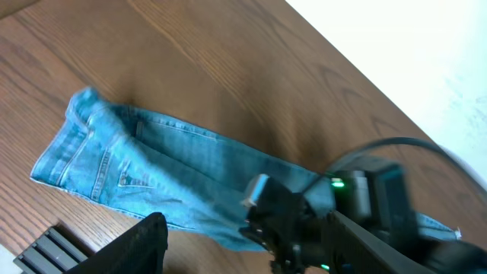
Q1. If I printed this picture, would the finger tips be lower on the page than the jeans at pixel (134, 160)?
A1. yes

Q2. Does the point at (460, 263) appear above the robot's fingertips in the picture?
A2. no

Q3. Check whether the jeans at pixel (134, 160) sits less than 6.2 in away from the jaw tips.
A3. no

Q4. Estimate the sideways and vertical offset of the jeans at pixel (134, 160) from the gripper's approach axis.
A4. 7.3 in to the left and 5.7 in down

